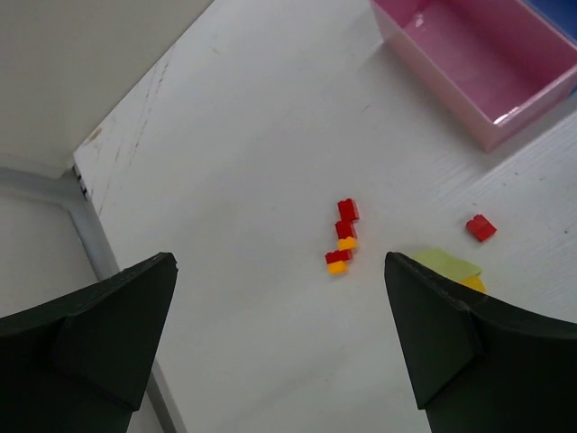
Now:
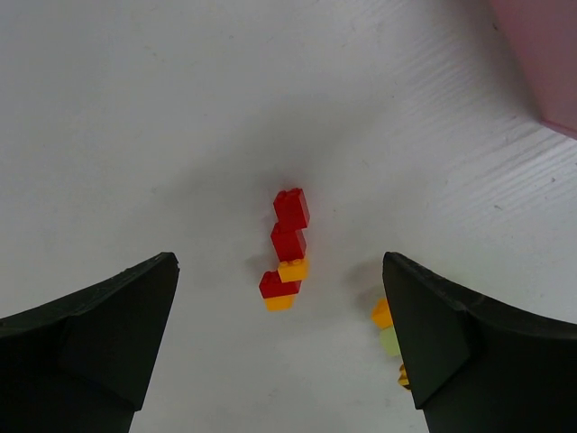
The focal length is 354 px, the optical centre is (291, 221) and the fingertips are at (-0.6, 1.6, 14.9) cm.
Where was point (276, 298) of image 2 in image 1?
[335, 263]
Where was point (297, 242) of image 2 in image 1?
[351, 228]
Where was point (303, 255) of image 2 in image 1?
[355, 237]
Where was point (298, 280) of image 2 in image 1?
[349, 248]
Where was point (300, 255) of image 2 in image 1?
[353, 236]
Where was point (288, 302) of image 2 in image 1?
[344, 267]
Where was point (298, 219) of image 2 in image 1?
[352, 217]
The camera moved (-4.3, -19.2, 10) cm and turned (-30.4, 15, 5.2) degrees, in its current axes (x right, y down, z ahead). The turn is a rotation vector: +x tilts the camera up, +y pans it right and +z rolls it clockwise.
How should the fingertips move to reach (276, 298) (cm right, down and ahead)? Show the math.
Match in image 1: (335, 263)
Lens distortion: small
With the camera's turn undone = (335, 263) rotated by (30.4, -15, -5.2) degrees = (234, 65)
Disparity in y = 65 − 298 = -233 px
Pixels from centre = 65 − 221 = -156 px
Depth = (focal length × move down − pixels from centre × move ahead) ÷ disparity = (354 × (-19.2) − (-156) × 10) ÷ (-233) = (-6796.8 − (-1560)) ÷ (-233) = -5236.8 ÷ (-233) = 22.5 cm
Right of the camera = (x − centre x) × depth ÷ focal length = (276 − 291) × 22.5 ÷ 354 = -1.0 cm
Down from the camera = (y − centre y) × depth ÷ focal length = (298 − 221) × 22.5 ÷ 354 = 4.9 cm
From the fingertips = (right, down, depth) − fingertips = (-1.0, 4.9, 22.5) − (-0.6, 1.6, 14.9) = (-0.4, 3.3, 7.6) cm
Would the fingertips close on that exact spot? no
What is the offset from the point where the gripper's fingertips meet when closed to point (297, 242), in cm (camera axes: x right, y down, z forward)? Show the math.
Match in image 1: (351, 228)
Lens distortion: small
With the camera's turn undone = (351, 228) rotated by (30.4, -15, -5.2) degrees = (248, 21)
Disparity in y = 21 − 242 = -221 px
Pixels from centre = 21 − 221 = -200 px
Depth = (focal length × move down − pixels from centre × move ahead) ÷ disparity = (354 × (-19.2) − (-200) × 10) ÷ (-221) = (-6796.8 − (-2000)) ÷ (-221) = -4796.8 ÷ (-221) = 21.7 cm
Right of the camera = (x − centre x) × depth ÷ focal length = (297 − 291) × 21.7 ÷ 354 = 0.4 cm
Down from the camera = (y − centre y) × depth ÷ focal length = (242 − 221) × 21.7 ÷ 354 = 1.3 cm
From the fingertips = (right, down, depth) − fingertips = (0.4, 1.3, 21.7) − (-0.6, 1.6, 14.9) = (1.0, -0.3, 6.8) cm
Would the fingertips close on that exact spot? no
